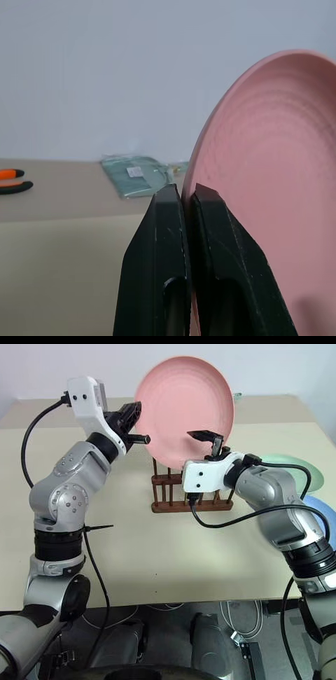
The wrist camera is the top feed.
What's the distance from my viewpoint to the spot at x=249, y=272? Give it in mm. 62 mm
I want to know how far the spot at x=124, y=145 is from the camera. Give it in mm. 659 mm
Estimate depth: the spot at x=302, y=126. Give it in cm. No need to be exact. 17 cm
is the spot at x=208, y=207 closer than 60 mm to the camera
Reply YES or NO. NO
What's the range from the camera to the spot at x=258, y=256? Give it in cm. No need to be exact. 7 cm
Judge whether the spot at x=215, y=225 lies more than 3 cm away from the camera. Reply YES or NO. YES
